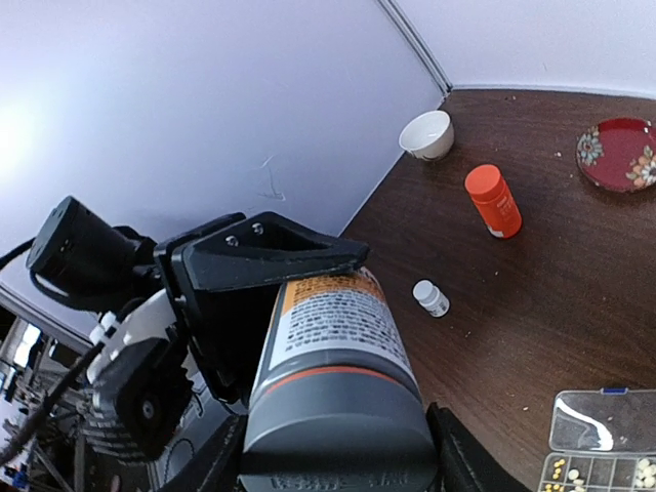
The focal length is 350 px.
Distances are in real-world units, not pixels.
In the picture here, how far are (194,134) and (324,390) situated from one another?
24.73 inches

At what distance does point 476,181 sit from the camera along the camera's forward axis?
1.413 ft

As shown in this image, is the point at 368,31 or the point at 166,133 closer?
the point at 166,133

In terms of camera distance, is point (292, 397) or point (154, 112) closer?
point (292, 397)

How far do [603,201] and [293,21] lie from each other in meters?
0.655

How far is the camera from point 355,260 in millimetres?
142

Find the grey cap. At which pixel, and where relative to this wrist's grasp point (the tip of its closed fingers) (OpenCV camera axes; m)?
(338, 441), offset (0.000, -0.006, -0.017)

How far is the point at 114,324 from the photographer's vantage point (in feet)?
0.431

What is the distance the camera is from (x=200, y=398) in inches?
28.96

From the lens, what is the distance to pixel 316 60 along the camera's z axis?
670mm

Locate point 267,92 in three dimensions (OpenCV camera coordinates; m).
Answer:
(-0.132, -0.300, 0.643)

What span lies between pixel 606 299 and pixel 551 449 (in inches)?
7.31

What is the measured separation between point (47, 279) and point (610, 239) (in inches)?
22.45

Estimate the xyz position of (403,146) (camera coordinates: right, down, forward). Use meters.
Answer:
(0.141, -0.195, 0.673)

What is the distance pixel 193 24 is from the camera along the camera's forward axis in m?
0.528

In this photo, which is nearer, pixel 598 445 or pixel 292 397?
pixel 292 397

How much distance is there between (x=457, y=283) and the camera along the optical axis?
49.0 cm

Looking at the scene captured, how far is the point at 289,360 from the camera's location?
0.320 ft
